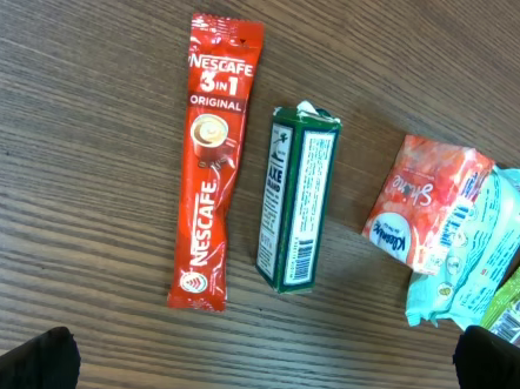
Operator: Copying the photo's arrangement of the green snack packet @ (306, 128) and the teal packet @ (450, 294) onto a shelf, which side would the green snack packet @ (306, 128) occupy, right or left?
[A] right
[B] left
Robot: [B] left
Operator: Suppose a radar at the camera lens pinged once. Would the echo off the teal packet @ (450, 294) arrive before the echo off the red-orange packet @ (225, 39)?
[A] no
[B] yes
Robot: [A] no
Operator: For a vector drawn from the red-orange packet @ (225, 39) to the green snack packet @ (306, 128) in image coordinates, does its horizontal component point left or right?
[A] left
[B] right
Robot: [B] right
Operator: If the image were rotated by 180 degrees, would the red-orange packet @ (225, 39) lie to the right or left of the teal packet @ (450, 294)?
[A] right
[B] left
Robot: [A] right
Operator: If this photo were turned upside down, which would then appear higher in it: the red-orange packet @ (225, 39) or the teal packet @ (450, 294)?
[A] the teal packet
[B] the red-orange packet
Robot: [A] the teal packet
